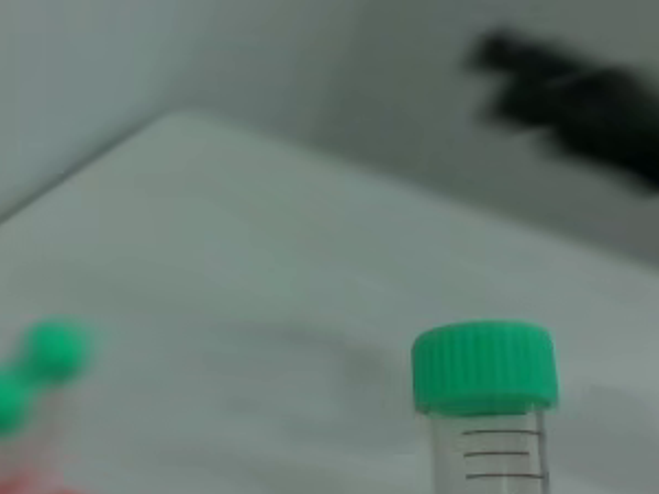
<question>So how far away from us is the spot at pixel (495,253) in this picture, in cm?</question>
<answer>91.8 cm</answer>
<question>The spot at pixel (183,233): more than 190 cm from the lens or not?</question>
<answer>no</answer>
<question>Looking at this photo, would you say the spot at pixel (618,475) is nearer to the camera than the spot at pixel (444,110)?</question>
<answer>yes</answer>
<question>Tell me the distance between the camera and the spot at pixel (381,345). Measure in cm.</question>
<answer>76.6 cm</answer>
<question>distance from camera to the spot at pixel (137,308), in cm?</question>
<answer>73.4 cm</answer>
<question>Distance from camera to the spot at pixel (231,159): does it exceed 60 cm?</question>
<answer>yes</answer>
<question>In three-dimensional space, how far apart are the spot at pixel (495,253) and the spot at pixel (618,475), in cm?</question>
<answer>24.1 cm</answer>
